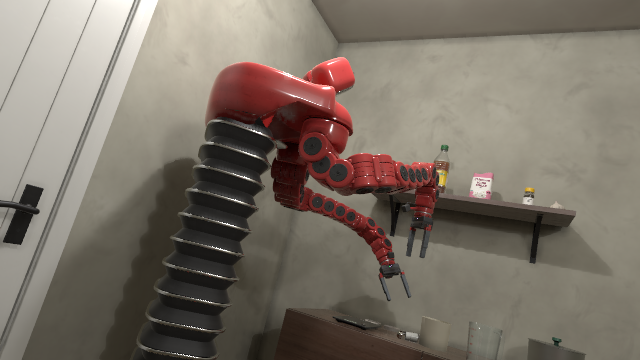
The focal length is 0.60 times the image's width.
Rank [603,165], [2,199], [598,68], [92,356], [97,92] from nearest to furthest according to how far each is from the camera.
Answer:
[2,199] < [97,92] < [92,356] < [603,165] < [598,68]

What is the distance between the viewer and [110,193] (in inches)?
51.31

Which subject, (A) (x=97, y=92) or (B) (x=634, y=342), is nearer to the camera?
(A) (x=97, y=92)

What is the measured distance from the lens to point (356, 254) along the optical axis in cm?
213.3

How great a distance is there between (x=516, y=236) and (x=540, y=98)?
715mm

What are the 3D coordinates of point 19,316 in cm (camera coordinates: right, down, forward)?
(-76.4, 34.7, 99.6)

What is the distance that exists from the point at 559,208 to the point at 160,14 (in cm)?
173.1

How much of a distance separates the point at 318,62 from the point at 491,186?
1256 millimetres

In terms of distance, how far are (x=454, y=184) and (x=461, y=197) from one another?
28.2 cm

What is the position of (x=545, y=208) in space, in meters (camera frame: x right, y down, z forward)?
(0.923, 0.117, 1.604)

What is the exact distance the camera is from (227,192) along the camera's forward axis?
3.614 ft

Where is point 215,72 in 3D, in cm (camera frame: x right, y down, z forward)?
(-44.2, -45.5, 165.9)

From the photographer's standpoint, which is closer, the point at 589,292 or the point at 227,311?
the point at 589,292

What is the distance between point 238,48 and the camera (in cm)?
176.6

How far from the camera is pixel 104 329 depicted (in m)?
1.344

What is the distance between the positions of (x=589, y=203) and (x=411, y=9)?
51.43 inches

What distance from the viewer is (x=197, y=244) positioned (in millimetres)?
1044

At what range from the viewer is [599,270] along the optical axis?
1666 millimetres

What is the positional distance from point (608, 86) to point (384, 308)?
1.518 m

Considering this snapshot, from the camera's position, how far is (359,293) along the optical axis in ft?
6.769

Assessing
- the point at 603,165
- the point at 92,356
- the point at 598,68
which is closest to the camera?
the point at 92,356

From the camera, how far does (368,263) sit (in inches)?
82.31
